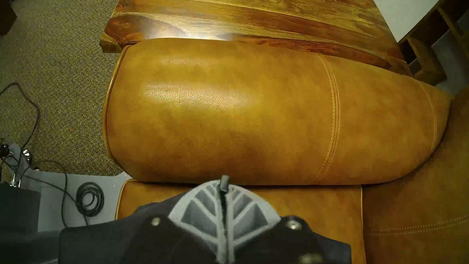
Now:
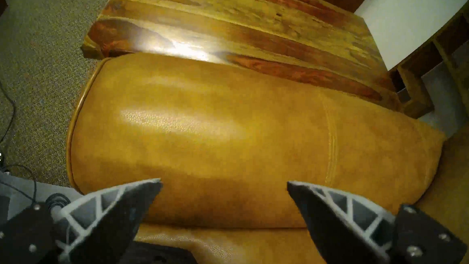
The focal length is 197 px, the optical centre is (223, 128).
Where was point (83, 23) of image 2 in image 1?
[95, 24]
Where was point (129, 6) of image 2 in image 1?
[138, 1]
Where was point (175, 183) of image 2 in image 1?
[197, 141]
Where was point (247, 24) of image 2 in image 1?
[251, 5]
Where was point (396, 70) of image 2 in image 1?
[405, 40]
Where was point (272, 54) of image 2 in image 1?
[278, 31]
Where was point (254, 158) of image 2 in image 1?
[263, 117]
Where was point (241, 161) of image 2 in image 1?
[252, 119]
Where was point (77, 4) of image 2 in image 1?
[86, 7]
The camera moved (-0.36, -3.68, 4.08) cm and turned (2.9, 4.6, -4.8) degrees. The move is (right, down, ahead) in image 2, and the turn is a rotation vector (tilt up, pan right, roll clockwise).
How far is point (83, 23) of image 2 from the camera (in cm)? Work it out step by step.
Same point in image 1: (95, 24)
Lens distortion: too large to triangulate
Estimated depth ≈ 105.3 cm
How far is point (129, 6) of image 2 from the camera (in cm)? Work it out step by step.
Same point in image 1: (138, 1)
Lens distortion: too large to triangulate
Estimated depth ≈ 55.0 cm
